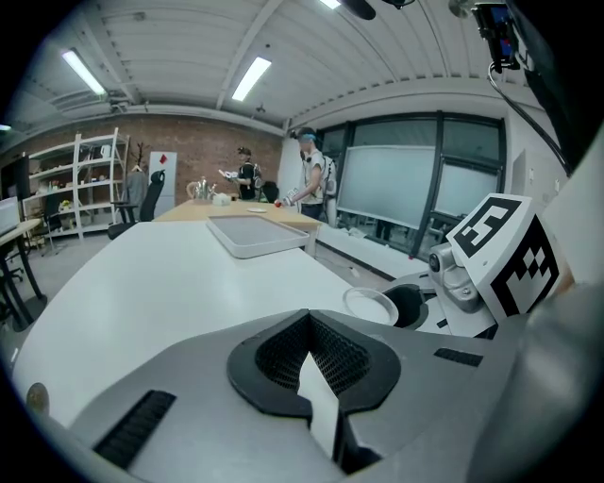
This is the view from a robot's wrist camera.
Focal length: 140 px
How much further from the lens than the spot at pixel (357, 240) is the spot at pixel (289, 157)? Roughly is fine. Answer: Roughly 1.1 metres farther from the camera.
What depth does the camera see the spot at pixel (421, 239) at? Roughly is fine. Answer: Roughly 1.6 metres.
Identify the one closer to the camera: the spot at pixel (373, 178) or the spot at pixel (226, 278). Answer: The spot at pixel (226, 278) is closer to the camera.
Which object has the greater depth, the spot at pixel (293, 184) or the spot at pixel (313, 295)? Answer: The spot at pixel (293, 184) is deeper.
